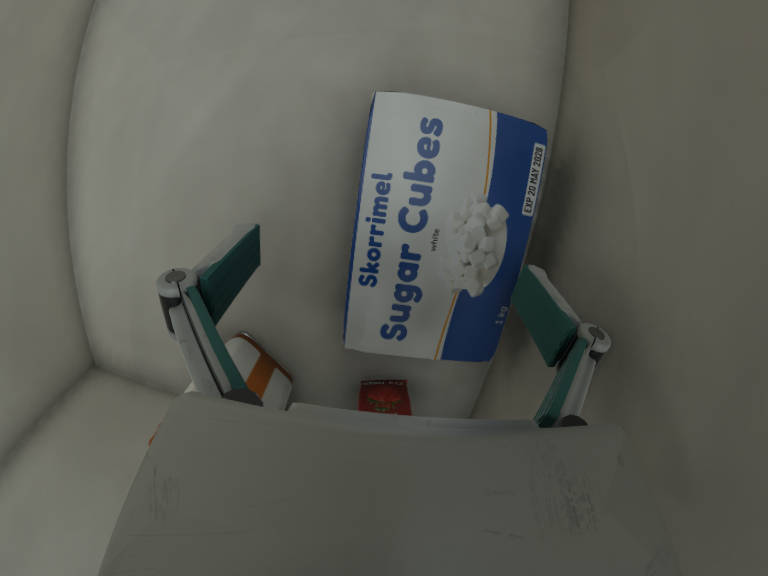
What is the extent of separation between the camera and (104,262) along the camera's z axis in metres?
0.243

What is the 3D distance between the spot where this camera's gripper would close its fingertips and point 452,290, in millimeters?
52

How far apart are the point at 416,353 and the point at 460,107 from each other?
0.529 ft

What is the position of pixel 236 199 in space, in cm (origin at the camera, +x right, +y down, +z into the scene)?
(-11.5, -6.9, 23.0)

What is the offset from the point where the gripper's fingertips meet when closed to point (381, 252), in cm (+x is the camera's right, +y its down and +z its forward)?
(-0.6, -0.7, 2.2)

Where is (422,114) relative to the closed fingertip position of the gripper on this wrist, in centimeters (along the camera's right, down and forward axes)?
(1.7, -8.4, -0.8)

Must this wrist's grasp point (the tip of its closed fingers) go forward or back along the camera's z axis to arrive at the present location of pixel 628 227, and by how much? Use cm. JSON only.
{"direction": "back", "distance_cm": 3.7}

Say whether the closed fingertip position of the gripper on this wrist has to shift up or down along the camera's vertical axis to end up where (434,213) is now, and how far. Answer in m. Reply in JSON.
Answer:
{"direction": "up", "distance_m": 0.030}

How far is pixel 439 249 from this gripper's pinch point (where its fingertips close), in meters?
0.037

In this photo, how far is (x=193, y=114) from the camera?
202mm

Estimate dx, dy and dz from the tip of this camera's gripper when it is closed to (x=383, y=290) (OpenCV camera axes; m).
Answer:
(-0.005, 0.015, 0.031)

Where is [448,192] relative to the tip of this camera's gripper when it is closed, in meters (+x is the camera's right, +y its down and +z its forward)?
(0.033, -0.042, 0.009)

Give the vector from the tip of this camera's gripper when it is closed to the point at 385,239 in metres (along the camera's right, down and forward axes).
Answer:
(-0.004, -0.015, 0.019)

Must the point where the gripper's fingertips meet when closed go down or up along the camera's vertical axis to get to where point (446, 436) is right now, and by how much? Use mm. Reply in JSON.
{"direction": "down", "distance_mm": 40}

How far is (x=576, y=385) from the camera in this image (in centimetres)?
9.2

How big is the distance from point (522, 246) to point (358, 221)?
10.4 centimetres

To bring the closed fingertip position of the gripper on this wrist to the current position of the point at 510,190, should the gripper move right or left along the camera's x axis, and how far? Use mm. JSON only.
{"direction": "right", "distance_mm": 72}

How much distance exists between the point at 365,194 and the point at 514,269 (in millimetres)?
105

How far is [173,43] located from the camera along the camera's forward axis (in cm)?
17.5

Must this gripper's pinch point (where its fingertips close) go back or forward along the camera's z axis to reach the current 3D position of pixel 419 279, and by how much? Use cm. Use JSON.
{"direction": "forward", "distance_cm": 2.9}
